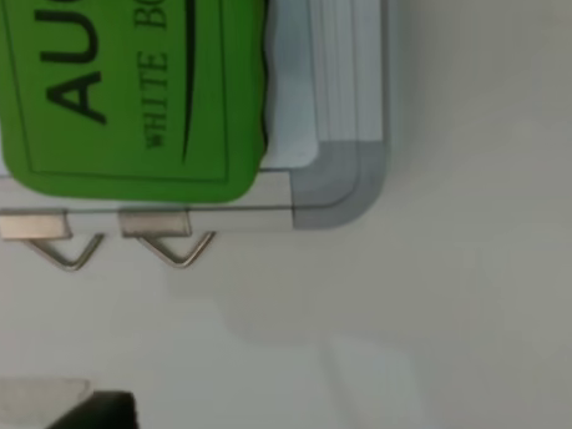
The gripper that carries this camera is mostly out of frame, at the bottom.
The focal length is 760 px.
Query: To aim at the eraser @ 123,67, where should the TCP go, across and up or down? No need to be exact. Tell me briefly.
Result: Approximately 2 in left and 2 in up.
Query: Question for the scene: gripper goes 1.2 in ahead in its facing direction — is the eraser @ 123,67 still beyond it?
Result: yes
